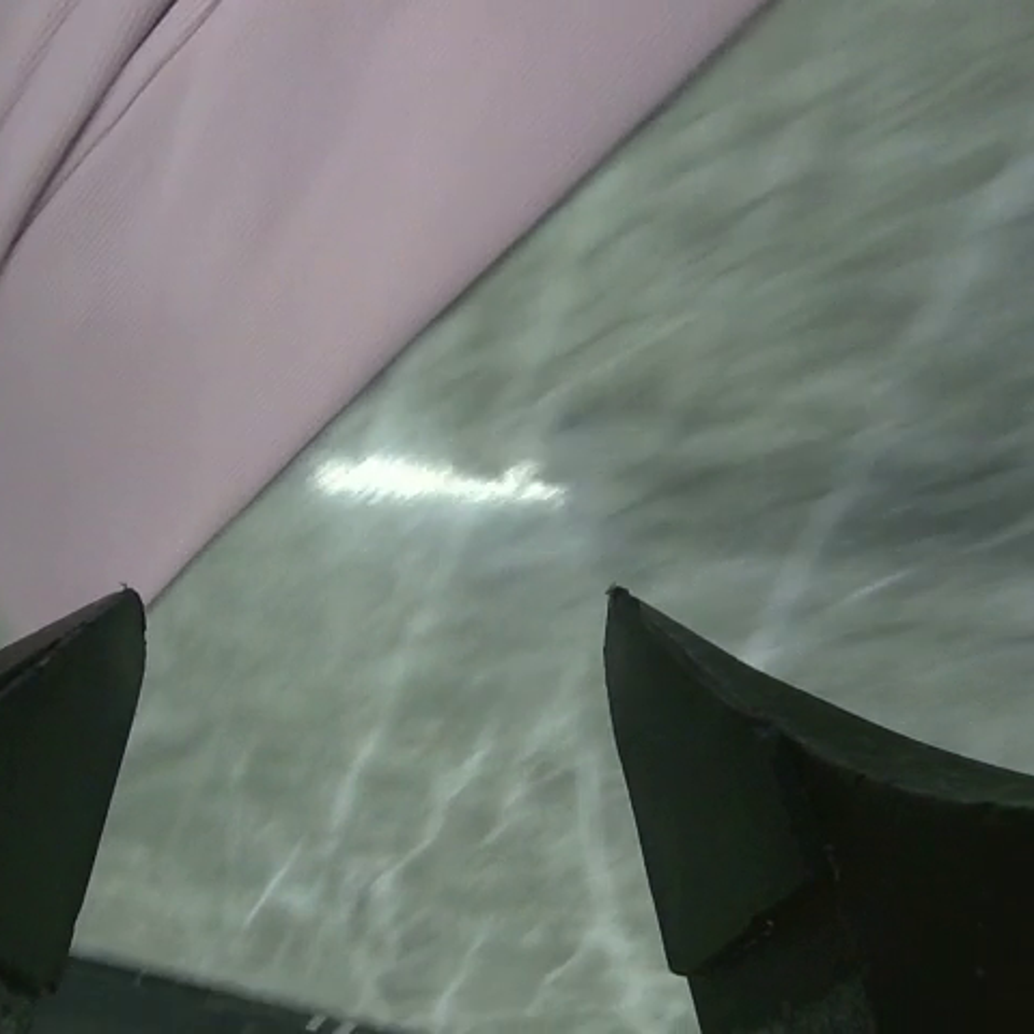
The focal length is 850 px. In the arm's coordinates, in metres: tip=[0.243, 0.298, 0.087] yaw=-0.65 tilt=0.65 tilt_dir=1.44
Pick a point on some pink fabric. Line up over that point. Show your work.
Pink fabric: at (160, 242)
Where the gripper would land: (487, 497)
Error right in the picture ≈ -0.090 m
Error up in the picture ≈ 0.061 m
Picture right, in the arm's axes = (cos(yaw), sin(yaw)) = (cos(-0.65), sin(-0.65)) = (0.796, -0.605)
Picture up, in the arm's axes = (-sin(yaw), cos(yaw)) = (0.605, 0.796)
Move = error right · picture right + error up · picture up = -0.090 · (0.796, -0.605) + 0.061 · (0.605, 0.796) = (-0.035, 0.103) m
New position = tip + move = (0.243, 0.298) + (-0.035, 0.103) = (0.208, 0.401) m
Distance to move = √((-0.035)² + 0.103²) = 0.109 m
Lined up before the move (within 0.02 m)? 0.109 ≥ 0.02, so no
